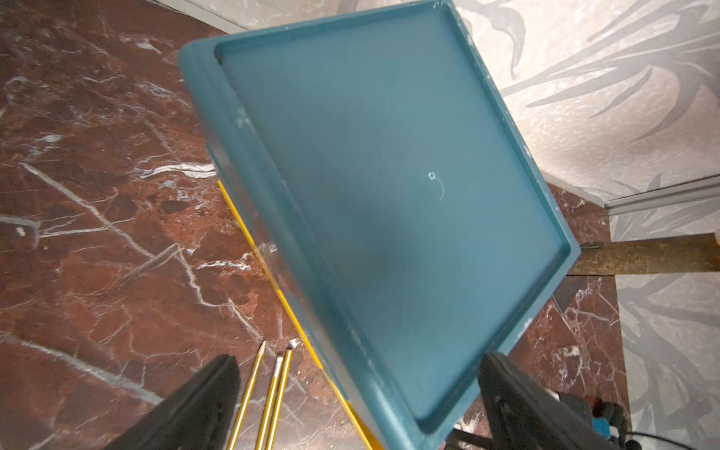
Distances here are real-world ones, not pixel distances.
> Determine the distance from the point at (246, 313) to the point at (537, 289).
28.6 cm
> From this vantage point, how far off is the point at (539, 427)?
6.5 cm
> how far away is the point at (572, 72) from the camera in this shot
37.2 cm
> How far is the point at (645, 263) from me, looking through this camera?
39.9 cm
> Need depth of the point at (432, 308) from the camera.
13.5 cm
